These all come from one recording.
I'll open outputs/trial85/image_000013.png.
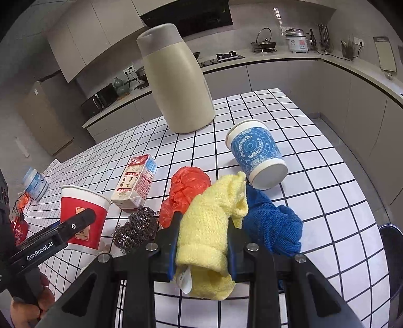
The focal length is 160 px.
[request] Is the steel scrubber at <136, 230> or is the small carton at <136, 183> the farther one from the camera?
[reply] The small carton
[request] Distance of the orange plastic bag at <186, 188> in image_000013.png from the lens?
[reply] 0.191 metres
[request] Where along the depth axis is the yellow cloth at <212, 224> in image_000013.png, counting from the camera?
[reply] 0.091 metres
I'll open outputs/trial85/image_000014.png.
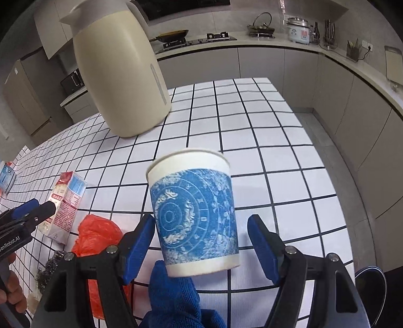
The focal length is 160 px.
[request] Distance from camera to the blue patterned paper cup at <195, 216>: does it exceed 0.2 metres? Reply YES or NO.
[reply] NO
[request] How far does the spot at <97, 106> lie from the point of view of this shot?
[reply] 0.222 metres
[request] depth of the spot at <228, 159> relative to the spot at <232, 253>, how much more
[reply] 0.101 metres
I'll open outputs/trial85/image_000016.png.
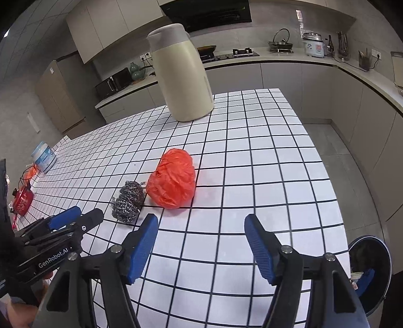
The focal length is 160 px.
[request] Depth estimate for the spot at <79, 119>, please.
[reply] 1.722 metres
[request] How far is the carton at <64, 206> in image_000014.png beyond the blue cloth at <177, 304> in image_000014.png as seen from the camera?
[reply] 0.080 metres
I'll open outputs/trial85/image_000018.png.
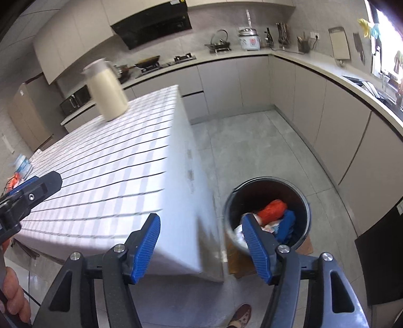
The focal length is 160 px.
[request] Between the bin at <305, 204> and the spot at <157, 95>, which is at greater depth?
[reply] The spot at <157, 95>
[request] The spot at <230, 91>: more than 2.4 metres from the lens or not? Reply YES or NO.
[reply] NO
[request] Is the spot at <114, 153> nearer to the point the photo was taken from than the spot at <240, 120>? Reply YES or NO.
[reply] YES
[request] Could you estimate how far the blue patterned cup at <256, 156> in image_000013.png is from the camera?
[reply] 0.185 metres
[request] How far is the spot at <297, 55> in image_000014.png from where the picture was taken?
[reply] 1.025 metres
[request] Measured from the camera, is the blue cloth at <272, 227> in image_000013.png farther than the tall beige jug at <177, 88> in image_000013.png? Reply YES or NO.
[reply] NO
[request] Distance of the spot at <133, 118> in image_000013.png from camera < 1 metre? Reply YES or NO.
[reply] NO
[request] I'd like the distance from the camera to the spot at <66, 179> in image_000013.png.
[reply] 0.489 metres
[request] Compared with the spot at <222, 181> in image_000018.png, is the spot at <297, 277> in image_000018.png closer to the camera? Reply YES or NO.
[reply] YES
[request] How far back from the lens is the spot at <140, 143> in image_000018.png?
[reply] 0.373 metres
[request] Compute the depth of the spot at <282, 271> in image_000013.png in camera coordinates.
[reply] 0.059 metres
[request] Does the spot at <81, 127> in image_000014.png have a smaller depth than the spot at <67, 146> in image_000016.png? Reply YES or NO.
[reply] YES
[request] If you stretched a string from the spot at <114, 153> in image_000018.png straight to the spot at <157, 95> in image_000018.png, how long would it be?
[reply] 0.356 metres
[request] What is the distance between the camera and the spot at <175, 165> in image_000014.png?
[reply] 0.110 metres
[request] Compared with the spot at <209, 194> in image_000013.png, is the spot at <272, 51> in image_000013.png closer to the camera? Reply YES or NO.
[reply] NO
